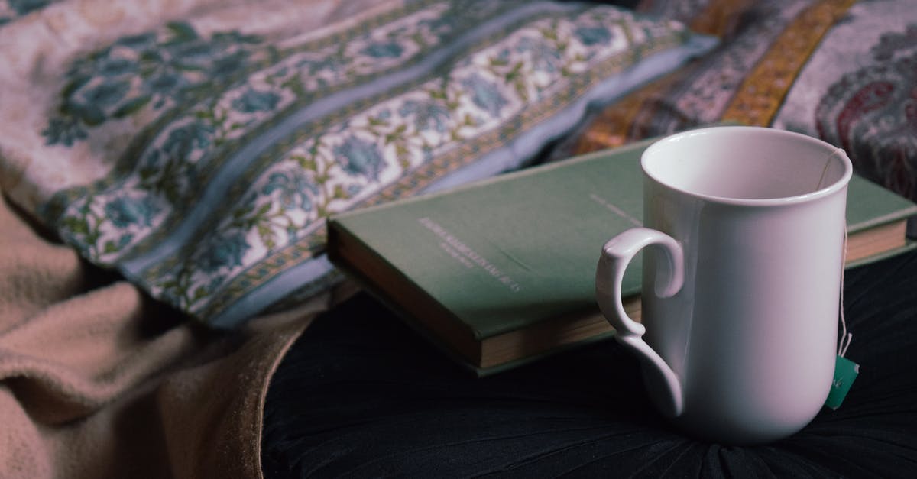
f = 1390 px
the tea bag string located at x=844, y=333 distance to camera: 0.602 m
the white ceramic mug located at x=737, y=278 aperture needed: 0.094 m
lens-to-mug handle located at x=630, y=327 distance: 0.539 m
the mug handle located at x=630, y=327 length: 0.072 m
